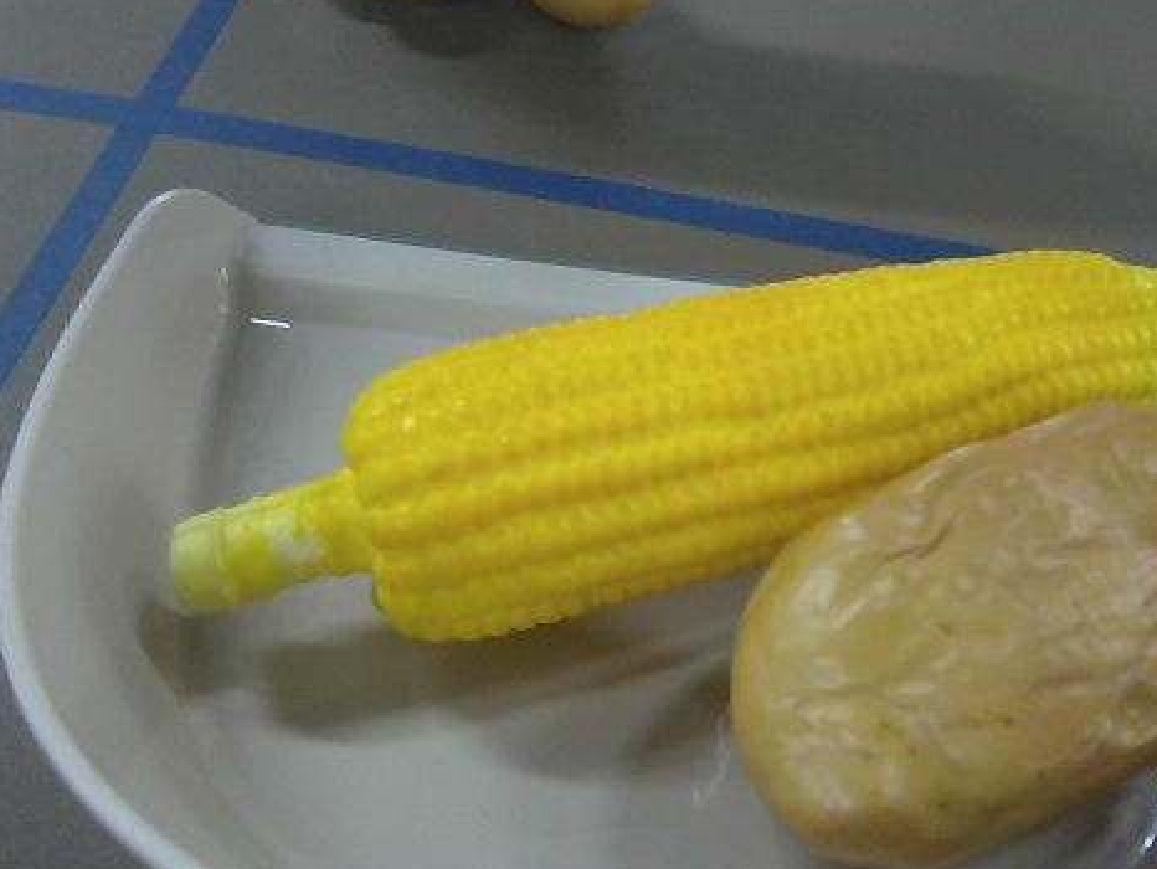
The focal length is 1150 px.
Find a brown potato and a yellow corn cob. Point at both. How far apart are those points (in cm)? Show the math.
Brown potato: pixel (972, 651), depth ≈ 15.8 cm
Yellow corn cob: pixel (564, 470), depth ≈ 17.7 cm
Offset across the image ≈ 6.2 cm
Depth offset = 17.7 − 15.8 = 1.9 cm
Total distance = √(offset across the image² + depth offset²) = √(6.2² + 1.9²) = 6.5 cm
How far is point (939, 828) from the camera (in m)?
0.15
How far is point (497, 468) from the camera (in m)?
0.18
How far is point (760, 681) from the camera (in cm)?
16.5
